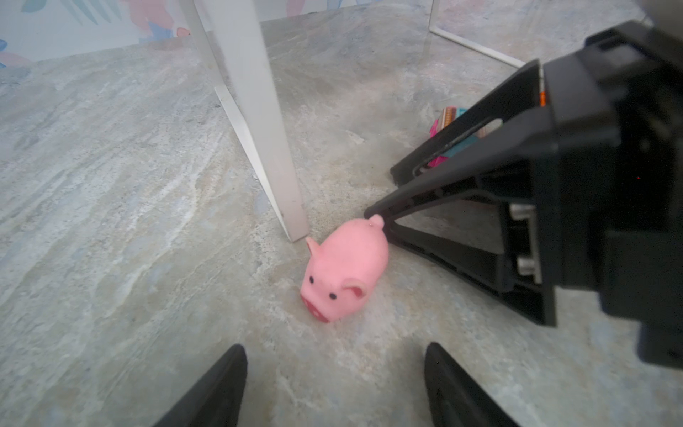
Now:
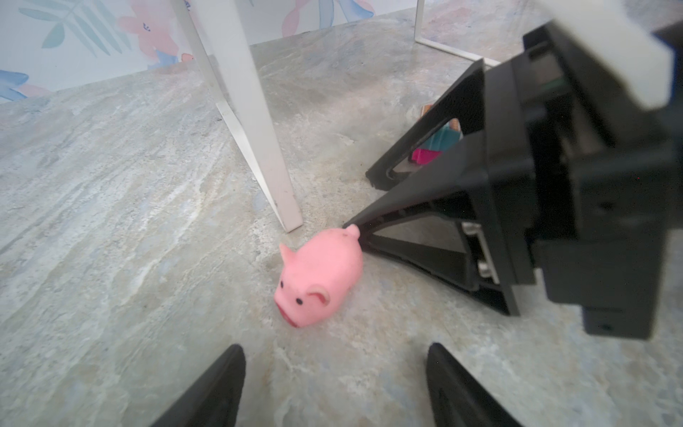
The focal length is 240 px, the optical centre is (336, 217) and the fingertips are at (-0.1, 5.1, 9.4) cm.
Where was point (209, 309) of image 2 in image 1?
[204, 326]
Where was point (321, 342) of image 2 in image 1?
[330, 372]
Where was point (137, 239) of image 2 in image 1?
[125, 239]
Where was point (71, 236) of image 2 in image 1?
[51, 232]
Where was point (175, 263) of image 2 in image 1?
[167, 271]
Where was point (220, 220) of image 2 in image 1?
[218, 223]
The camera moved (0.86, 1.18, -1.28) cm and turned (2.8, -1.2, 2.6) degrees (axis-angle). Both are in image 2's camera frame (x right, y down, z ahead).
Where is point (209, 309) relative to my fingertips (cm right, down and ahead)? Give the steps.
In image 1: (204, 326)
Lens distortion: small
Corrected for the turn = (204, 326) rotated by (-2.8, 1.2, -2.6) degrees = (213, 345)
Parallax in y = 345 - 309 = 36 px
Pixels from centre = 345 - 217 = 128 px
Depth = (focal length * move down - pixels from centre * move ahead) / parallax = (240 * 1.18 - 128 * (-1.28)) / 36 = (283.2 - (-163.84)) / 36 = 447.04 / 36 = 12.4 cm
Right of the camera ≈ -6.6 cm
Down from the camera ≈ 4.4 cm
From the fingertips = (right, down, depth) - fingertips = (-6.6, 4.4, 12.4) - (-0.1, 5.1, 9.4) = (-6.5, -0.7, 3.0) cm
Is that point where the fingertips would close? no
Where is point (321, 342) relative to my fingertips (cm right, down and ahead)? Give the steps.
In image 1: (330, 372)
Lens distortion: small
Corrected for the turn = (330, 372) rotated by (-2.8, 1.2, -2.6) degrees = (342, 389)
Parallax in y = 389 - 342 = 47 px
Pixels from centre = 389 - 217 = 172 px
Depth = (focal length * move down - pixels from centre * move ahead) / parallax = (240 * 1.18 - 172 * (-1.28)) / 47 = (283.2 - (-220.16)) / 47 = 503.36 / 47 = 10.7 cm
Right of the camera ≈ -0.6 cm
Down from the camera ≈ 5.2 cm
From the fingertips = (right, down, depth) - fingertips = (-0.6, 5.2, 10.7) - (-0.1, 5.1, 9.4) = (-0.5, 0.1, 1.3) cm
Is that point where the fingertips would close? maybe
